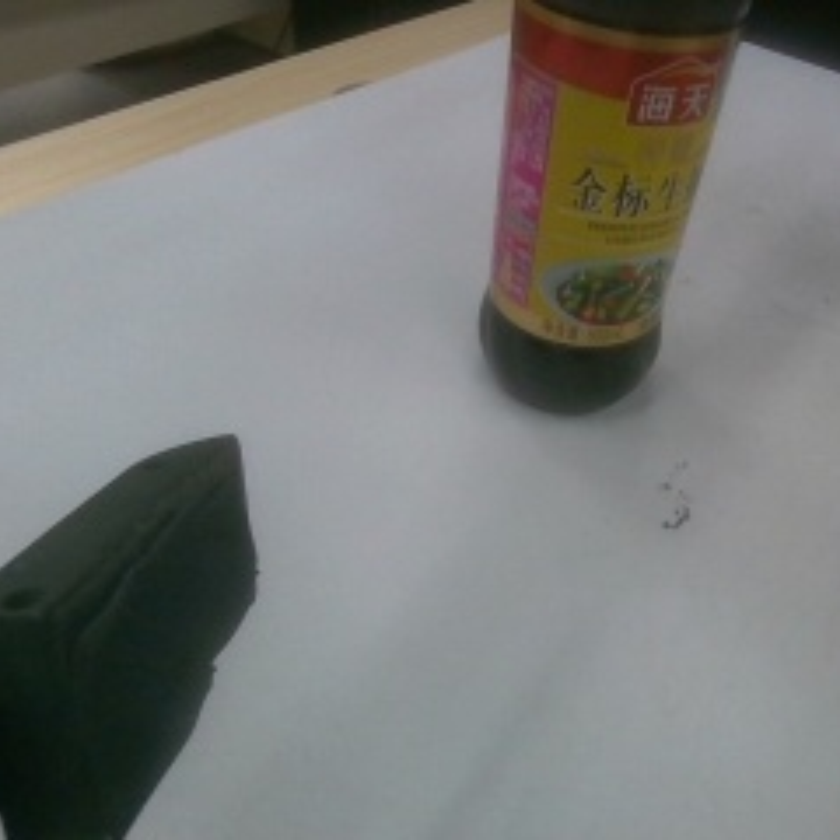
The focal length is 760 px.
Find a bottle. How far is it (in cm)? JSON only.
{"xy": [617, 75], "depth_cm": 18.5}
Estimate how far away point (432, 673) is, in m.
0.202
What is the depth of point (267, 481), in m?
0.241
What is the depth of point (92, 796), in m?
0.063
